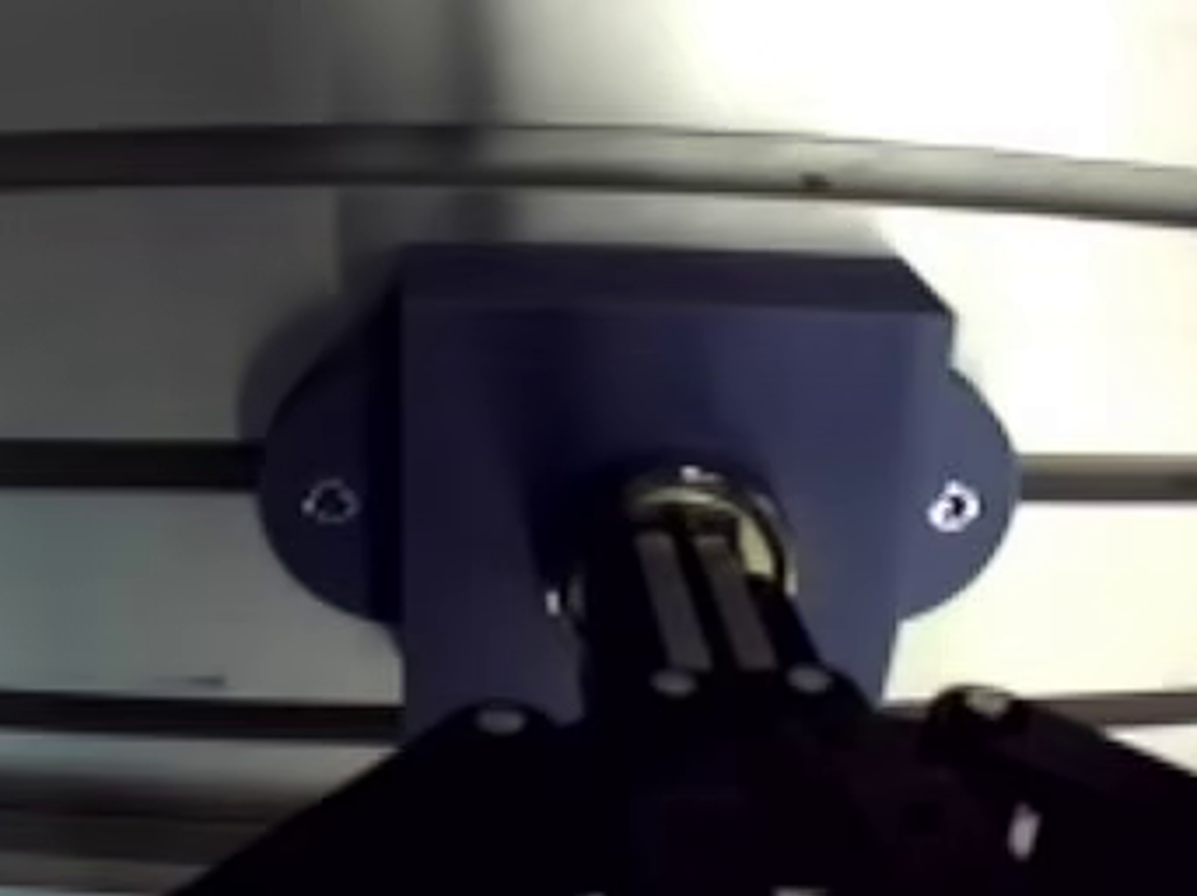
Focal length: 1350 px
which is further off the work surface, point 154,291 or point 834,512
Point 834,512
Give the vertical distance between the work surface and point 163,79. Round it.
0 centimeters
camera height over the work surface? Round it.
19 centimeters
